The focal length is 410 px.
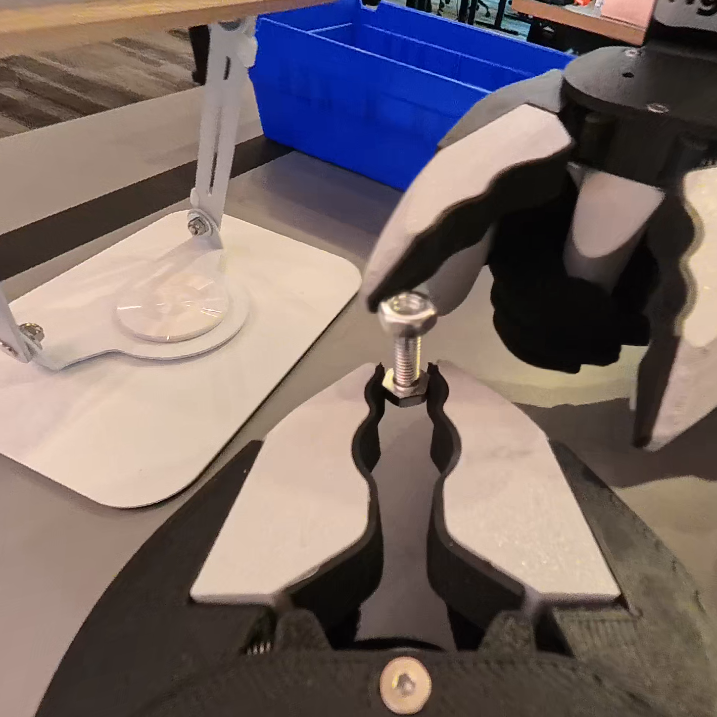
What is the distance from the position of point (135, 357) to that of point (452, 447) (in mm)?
219

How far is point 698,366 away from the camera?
74 millimetres

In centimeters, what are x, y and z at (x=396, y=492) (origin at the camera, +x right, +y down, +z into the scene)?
(2.1, 6.9, 20.0)

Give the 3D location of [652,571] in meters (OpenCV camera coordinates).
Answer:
(0.048, 0.035, 0.057)

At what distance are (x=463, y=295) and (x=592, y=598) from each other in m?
0.128

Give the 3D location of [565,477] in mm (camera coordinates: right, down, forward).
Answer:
(43, 25, 77)

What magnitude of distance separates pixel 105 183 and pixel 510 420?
419mm

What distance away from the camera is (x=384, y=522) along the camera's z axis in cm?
18.9

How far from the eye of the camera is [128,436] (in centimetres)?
21.6

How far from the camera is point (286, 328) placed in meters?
0.276

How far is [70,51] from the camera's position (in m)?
3.060

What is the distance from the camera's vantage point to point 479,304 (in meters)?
0.311

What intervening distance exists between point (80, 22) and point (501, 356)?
241mm

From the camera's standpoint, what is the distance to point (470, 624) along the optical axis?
0.517ft

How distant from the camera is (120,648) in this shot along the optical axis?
56 mm

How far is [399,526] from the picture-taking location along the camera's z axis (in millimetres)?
188

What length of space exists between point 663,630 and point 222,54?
28.8 cm

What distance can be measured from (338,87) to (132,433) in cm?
34.1
